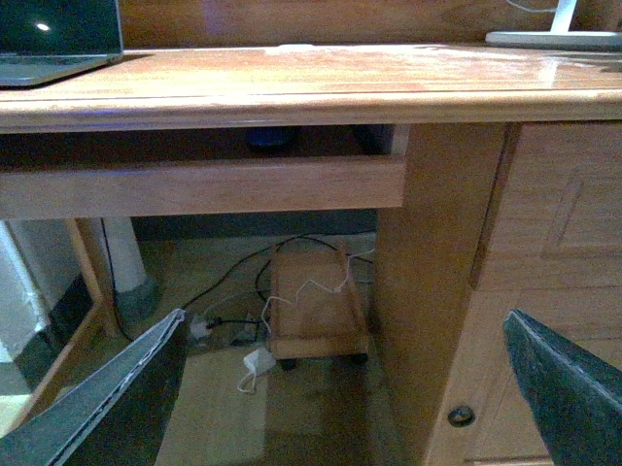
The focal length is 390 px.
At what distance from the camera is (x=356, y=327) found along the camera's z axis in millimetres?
1120

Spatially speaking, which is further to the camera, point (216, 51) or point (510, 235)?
point (216, 51)

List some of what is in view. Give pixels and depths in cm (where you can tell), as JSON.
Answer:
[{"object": "small wooden trolley", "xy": [316, 302], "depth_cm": 123.5}, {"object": "cabinet door", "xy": [546, 318]}]

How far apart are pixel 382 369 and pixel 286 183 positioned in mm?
837

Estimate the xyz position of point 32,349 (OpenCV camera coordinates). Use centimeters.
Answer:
(-74.3, 30.0, 102.2)

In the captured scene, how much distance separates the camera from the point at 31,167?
33.6cm

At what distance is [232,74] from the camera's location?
1.380 ft

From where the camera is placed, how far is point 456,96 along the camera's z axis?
324 mm

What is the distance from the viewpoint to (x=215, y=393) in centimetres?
103.3

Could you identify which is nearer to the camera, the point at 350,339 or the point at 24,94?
the point at 24,94

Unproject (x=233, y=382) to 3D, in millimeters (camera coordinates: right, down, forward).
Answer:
(-213, 399, 1060)

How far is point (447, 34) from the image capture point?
79.7 cm

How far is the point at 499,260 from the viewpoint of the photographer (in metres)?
0.431

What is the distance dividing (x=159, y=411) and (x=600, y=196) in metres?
0.451

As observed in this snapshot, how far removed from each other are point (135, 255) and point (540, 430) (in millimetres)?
1261

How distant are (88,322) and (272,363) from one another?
557 millimetres

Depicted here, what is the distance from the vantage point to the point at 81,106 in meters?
0.313

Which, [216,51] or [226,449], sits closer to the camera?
[216,51]
